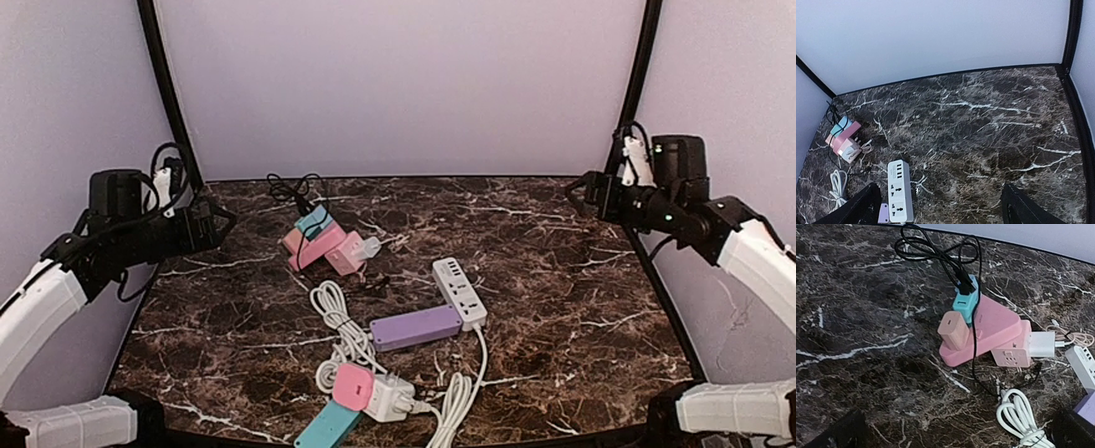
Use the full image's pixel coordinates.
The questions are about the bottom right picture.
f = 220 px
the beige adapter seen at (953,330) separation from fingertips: 21.0 cm
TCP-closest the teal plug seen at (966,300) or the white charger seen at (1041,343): the teal plug
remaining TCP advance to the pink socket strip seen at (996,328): 22.7 cm
